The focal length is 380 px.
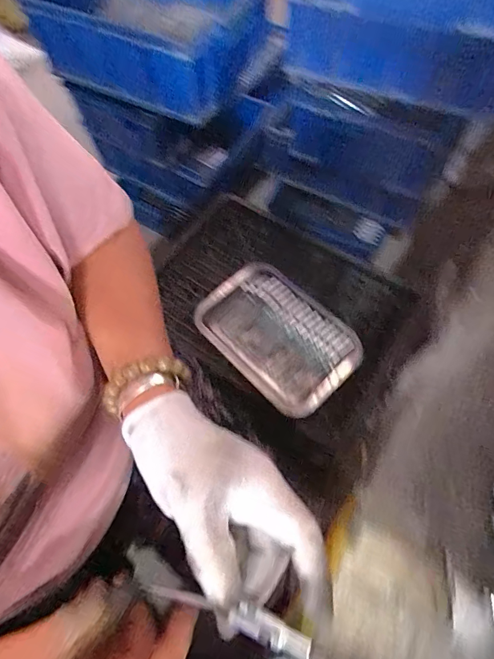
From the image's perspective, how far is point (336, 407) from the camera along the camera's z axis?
615 millimetres

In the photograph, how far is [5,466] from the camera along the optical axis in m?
0.246

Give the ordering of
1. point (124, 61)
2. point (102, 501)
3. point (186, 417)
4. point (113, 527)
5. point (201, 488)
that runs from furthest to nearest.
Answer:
1. point (124, 61)
2. point (113, 527)
3. point (102, 501)
4. point (186, 417)
5. point (201, 488)

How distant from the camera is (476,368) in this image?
307mm

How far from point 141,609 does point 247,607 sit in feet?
0.254

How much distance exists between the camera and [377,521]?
269 millimetres

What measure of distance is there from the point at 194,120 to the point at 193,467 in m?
0.675

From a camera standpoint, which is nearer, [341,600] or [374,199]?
[341,600]

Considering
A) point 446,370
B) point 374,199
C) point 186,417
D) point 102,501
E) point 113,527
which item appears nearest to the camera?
point 186,417

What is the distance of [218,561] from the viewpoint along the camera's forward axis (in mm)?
222

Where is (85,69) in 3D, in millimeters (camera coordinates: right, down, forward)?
(-317, -512, 722)

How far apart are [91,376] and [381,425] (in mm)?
236

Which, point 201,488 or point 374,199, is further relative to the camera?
point 374,199

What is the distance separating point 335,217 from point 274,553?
914 millimetres

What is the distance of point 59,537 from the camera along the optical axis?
1.098 feet

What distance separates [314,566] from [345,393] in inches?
16.49

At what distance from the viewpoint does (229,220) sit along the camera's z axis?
0.798 m

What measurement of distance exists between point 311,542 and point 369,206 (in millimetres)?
851

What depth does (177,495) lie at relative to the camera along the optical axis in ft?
0.752

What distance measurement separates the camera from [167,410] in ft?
0.842

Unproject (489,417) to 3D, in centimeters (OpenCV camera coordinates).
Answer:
(18.4, 6.6, 29.8)

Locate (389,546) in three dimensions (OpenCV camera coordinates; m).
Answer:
(0.094, 0.144, 0.264)

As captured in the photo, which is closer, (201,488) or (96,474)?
(201,488)
